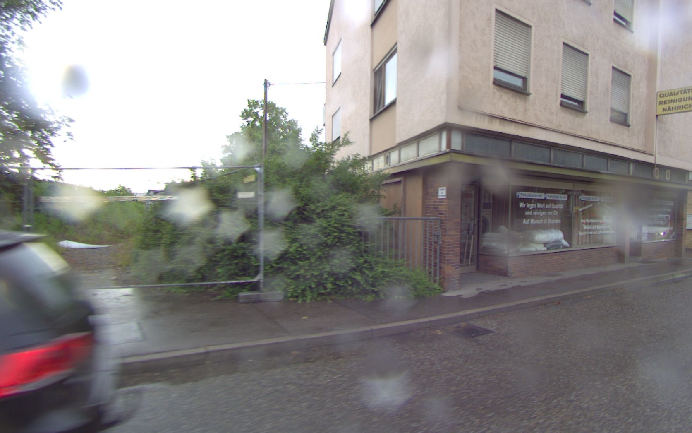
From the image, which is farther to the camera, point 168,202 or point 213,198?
point 168,202

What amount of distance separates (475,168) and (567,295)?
3158 mm

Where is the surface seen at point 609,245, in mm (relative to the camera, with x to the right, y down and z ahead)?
(8016, 857, 12266)

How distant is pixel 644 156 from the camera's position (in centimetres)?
1278

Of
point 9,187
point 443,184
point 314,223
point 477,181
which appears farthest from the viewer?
point 9,187

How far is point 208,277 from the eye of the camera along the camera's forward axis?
7.32 meters

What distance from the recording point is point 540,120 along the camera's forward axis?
957 centimetres

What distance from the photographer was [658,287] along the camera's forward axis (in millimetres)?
8731

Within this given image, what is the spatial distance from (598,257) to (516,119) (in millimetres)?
5995

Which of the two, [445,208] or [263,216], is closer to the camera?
[263,216]

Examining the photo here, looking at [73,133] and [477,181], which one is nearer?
[477,181]

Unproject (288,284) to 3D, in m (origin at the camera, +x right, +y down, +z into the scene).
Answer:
(-0.96, 1.09, 6.82)

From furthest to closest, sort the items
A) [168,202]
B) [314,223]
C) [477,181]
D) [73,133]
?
[73,133] > [477,181] > [168,202] > [314,223]

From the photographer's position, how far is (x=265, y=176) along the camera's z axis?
7.65 metres

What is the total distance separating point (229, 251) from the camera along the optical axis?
6991mm

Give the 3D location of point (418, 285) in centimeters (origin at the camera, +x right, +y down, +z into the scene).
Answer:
(130, 120, 731)

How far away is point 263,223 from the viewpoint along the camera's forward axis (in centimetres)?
699

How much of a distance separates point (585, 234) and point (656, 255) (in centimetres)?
372

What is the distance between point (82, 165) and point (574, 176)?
11.2 m

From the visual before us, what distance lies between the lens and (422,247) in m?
8.47

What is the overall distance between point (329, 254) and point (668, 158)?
44.8 ft

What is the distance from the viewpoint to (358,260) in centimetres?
717

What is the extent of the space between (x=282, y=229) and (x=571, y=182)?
319 inches
